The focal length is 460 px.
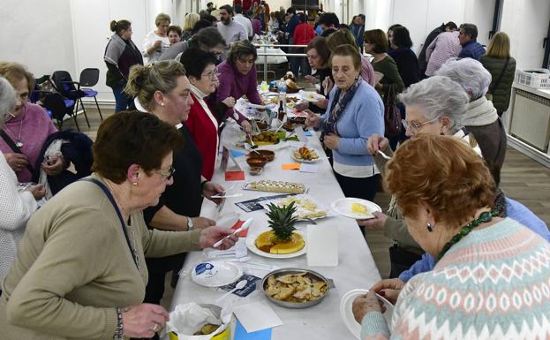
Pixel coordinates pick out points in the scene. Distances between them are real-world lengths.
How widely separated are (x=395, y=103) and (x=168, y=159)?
3302mm

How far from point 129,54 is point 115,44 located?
22 centimetres

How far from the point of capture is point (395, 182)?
1.09 metres

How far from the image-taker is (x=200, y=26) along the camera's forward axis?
252 inches

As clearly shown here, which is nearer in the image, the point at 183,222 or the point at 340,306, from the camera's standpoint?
the point at 340,306

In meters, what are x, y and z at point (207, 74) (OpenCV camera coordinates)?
(-0.39, -0.56, 2.72)

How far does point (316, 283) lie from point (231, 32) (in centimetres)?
630

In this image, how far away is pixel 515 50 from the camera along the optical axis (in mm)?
6266

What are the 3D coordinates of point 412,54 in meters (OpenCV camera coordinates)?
(1.65, -1.39, 5.55)

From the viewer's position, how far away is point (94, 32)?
8.11m

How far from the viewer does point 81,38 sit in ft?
26.6

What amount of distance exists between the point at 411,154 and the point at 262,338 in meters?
0.75

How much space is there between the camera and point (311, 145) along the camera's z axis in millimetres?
3617

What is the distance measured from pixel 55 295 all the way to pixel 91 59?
7868 millimetres

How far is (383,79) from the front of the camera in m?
4.84

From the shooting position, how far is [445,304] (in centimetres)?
91

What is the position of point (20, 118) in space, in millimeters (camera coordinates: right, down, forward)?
(-1429, -288, 2598)

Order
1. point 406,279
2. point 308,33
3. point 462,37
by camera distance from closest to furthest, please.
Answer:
point 406,279
point 462,37
point 308,33

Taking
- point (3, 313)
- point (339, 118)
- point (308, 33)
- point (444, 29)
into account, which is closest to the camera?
point (3, 313)

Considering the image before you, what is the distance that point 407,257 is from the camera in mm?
2018

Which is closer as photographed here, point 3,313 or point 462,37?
point 3,313

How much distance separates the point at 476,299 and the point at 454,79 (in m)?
1.71

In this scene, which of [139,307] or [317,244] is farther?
[317,244]
